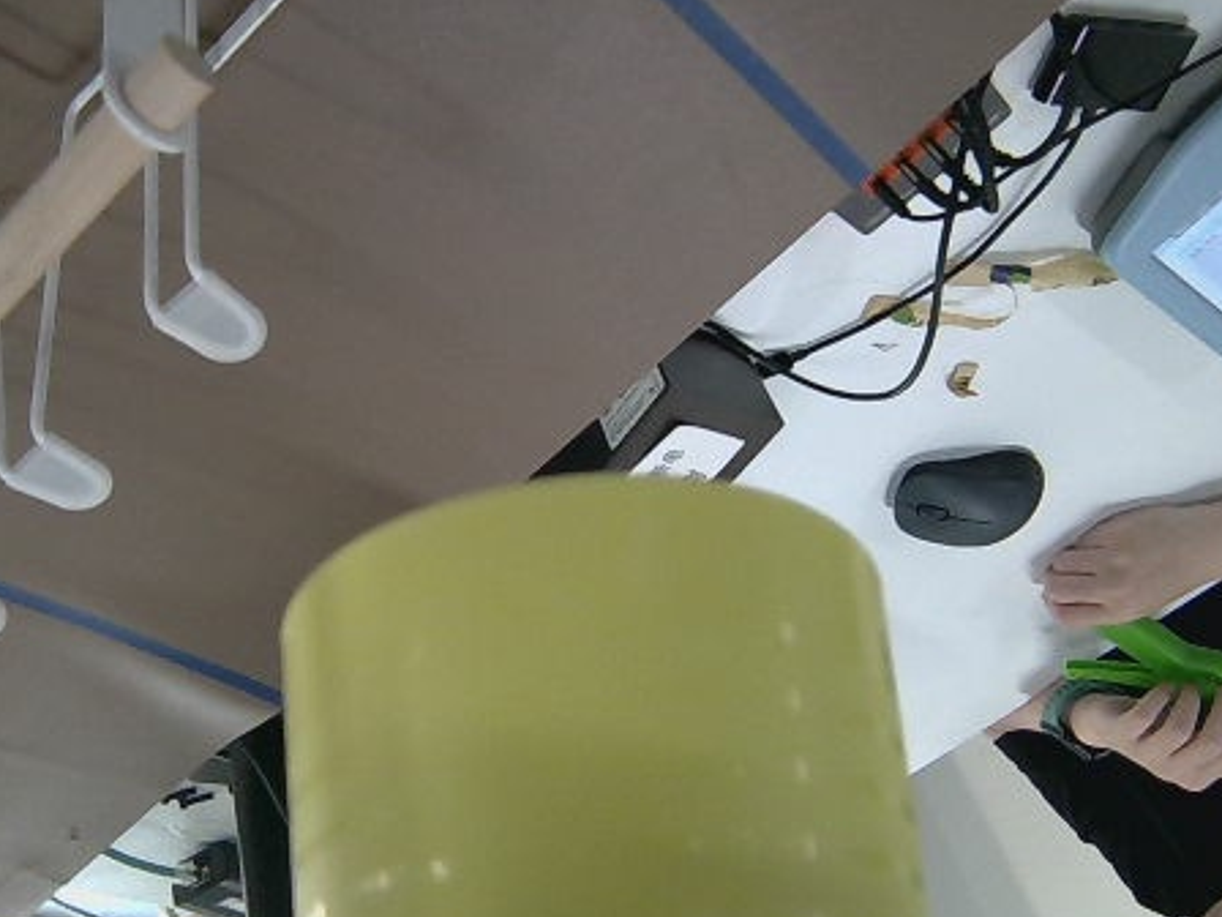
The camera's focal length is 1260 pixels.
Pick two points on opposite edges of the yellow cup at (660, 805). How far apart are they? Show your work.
True size ≈ 6.5 cm
Edges: (294, 823), (907, 794)
Apparent size = √((907 - 294)² + (823 - 794)²) = 614 px
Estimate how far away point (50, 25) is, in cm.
40.5
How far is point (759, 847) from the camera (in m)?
0.117
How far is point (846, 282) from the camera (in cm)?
70.2
